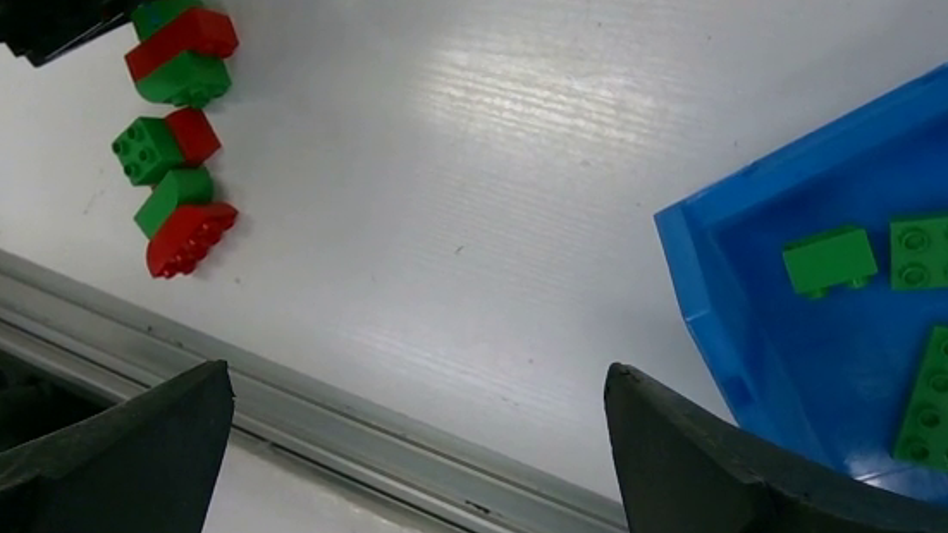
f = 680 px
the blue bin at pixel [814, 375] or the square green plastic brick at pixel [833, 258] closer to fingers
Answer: square green plastic brick
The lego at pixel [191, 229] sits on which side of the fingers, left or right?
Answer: left
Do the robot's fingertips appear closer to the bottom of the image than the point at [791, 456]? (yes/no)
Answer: no
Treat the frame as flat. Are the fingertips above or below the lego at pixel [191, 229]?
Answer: below
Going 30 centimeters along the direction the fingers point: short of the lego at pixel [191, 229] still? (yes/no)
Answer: no
